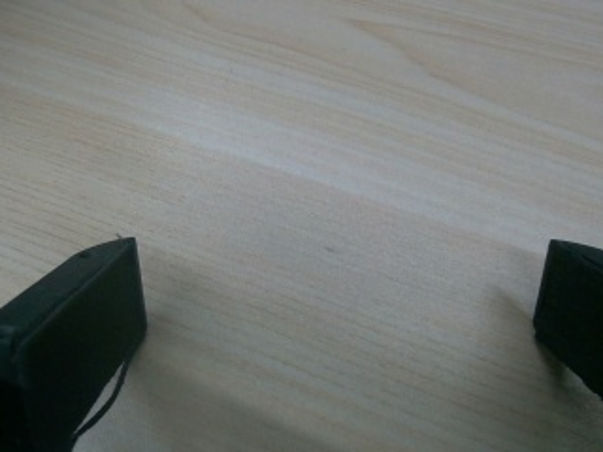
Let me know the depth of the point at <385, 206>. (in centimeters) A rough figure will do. 12 centimeters, roughly.
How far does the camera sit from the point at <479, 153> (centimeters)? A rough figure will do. Estimated at 13 centimeters.
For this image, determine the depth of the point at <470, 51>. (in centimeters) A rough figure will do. Roughly 15 centimeters from the viewpoint.
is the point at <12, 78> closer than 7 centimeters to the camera No
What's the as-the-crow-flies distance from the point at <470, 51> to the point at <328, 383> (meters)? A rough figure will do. They're about 0.13 meters apart.
